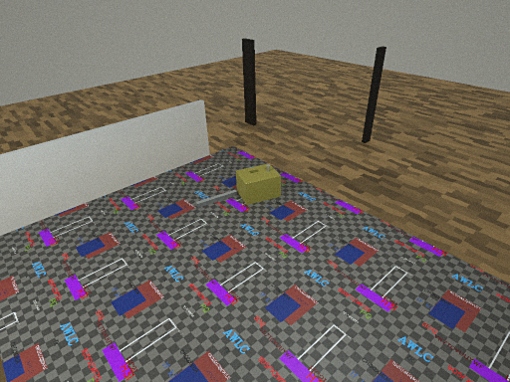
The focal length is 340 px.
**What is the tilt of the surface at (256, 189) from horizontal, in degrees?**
90°

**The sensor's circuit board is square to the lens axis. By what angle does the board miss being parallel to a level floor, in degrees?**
57°

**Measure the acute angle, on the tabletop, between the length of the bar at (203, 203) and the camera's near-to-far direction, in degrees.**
61°

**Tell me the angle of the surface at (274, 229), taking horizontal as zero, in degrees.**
0°

